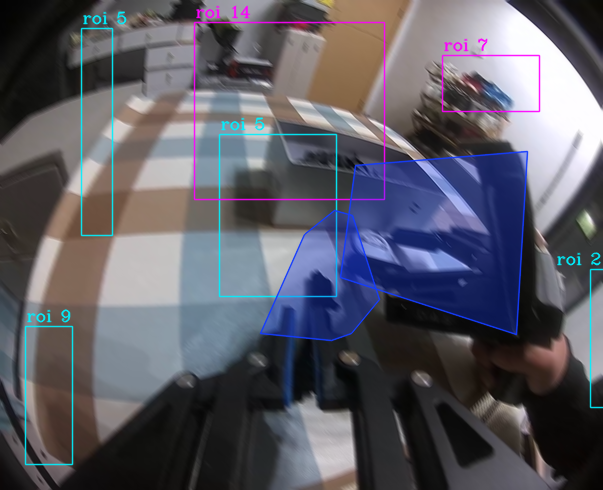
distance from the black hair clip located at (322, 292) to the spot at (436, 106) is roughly 193.1 cm
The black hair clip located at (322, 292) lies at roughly 16.3 cm from the camera.
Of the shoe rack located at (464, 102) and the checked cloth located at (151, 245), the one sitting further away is the shoe rack.
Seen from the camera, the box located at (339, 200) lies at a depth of 19.1 cm.
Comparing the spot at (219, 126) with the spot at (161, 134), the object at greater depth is the spot at (219, 126).
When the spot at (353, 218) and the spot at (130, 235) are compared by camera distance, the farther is the spot at (353, 218).
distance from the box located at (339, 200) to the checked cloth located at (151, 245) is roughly 15.8 cm
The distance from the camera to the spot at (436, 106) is 128.5 cm.
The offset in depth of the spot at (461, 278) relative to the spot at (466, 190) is -33.5 cm.
